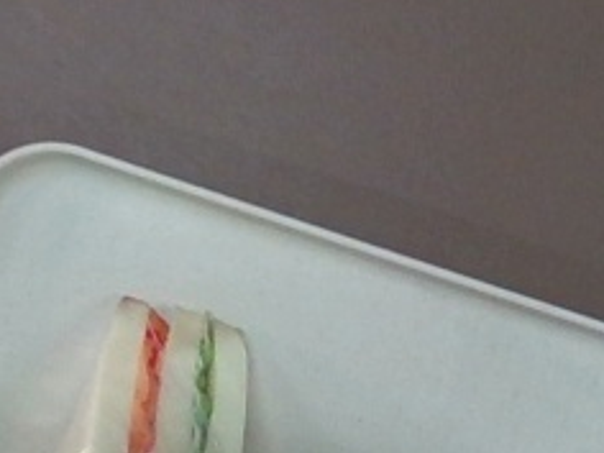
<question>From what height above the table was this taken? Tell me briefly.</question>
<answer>The camera is at 35.6 centimetres.</answer>
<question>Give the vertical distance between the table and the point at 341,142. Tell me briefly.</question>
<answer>Its height is 0.0 centimetres.</answer>
